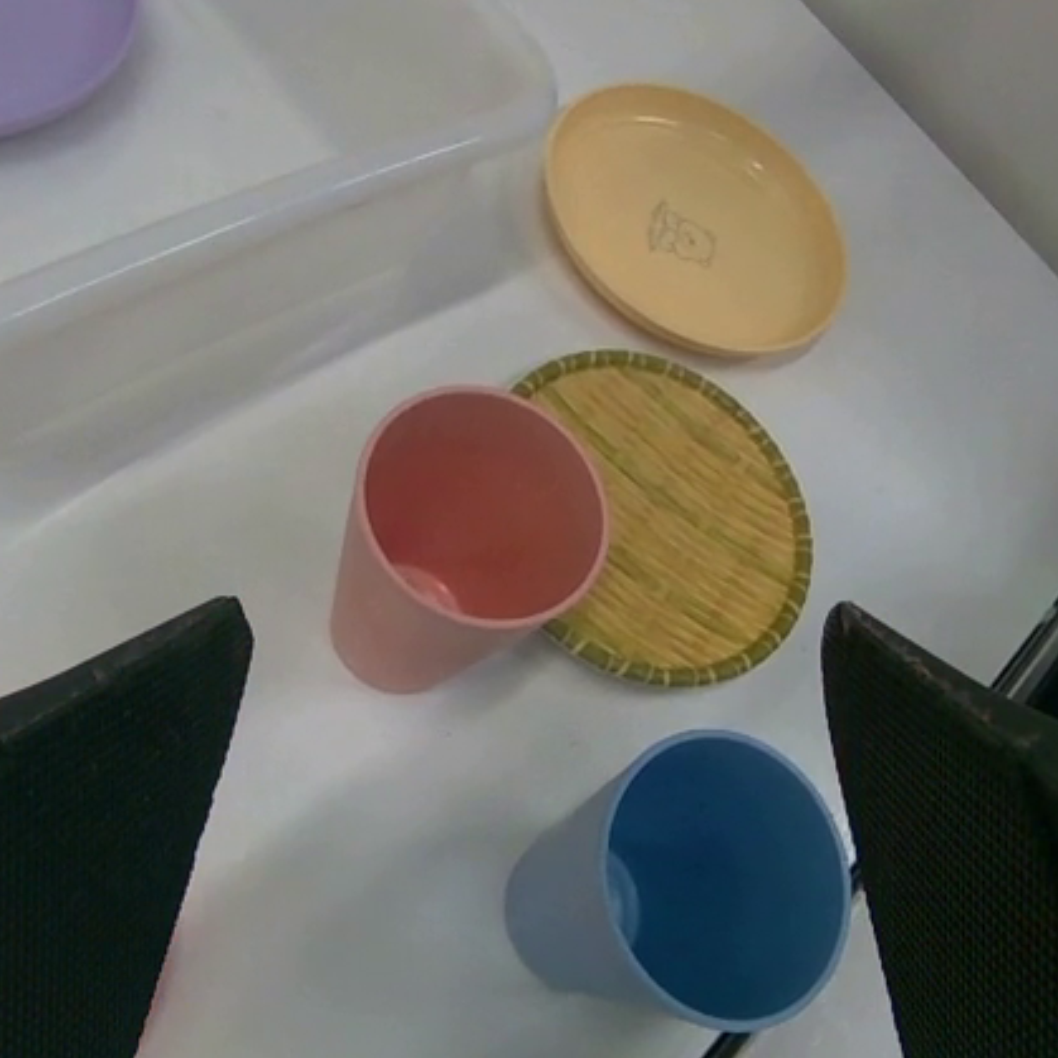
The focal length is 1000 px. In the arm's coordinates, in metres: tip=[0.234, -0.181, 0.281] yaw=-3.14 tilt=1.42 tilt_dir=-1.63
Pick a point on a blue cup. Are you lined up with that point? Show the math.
Blue cup: at (688, 895)
Going straight down, the gripper lands at: (289, 892)
Offset right in the picture ≈ 0.145 m
Offset up in the picture ≈ 0.003 m
Picture right, in the arm's axes = (cos(yaw), sin(yaw)) = (cos(-3.14), sin(-3.14)) = (-1.000, -0.002)
Picture up, in the arm's axes = (-sin(yaw), cos(yaw)) = (0.002, -1.000)
Move = offset right × picture right + offset up × picture up = 0.145 × (-1.000, -0.002) + 0.003 × (0.002, -1.000) = (-0.145, -0.003) m
Goal = tip + move = (0.234, -0.181) + (-0.145, -0.003) = (0.089, -0.184) m
Length of the move = √((-0.145)² + (-0.003)²) = 0.145 m
Lined up (within 0.02 m)? 0.145 ≥ 0.02, so no
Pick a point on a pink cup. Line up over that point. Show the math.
Pink cup: at (475, 536)
Going straight down, the gripper lands at: (289, 892)
Offset right in the picture ≈ 0.047 m
Offset up in the picture ≈ 0.131 m
Picture right, in the arm's axes = (cos(yaw), sin(yaw)) = (cos(-3.14), sin(-3.14)) = (-1.000, -0.002)
Picture up, in the arm's axes = (-sin(yaw), cos(yaw)) = (0.002, -1.000)
Move = offset right × picture right + offset up × picture up = 0.047 × (-1.000, -0.002) + 0.131 × (0.002, -1.000) = (-0.047, -0.131) m
Goal = tip + move = (0.234, -0.181) + (-0.047, -0.131) = (0.187, -0.312) m
Length of the move = √((-0.047)² + (-0.131)²) = 0.139 m
Lined up before moving (within 0.02 m)? 0.139 ≥ 0.02, so no
